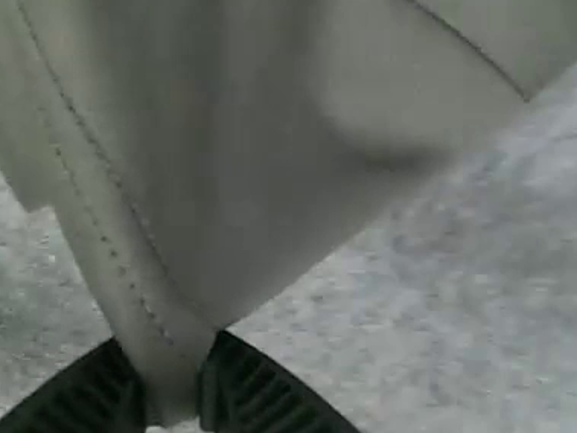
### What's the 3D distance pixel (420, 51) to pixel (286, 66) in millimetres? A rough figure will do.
Straight-line distance, pixel (420, 51) to pixel (286, 66): 36 mm.

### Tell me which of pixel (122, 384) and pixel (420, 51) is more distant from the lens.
For pixel (122, 384) versus pixel (420, 51), the deeper object is pixel (420, 51).

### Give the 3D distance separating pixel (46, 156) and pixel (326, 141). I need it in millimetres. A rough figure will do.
Pixel (46, 156) and pixel (326, 141) sit about 79 mm from each other.

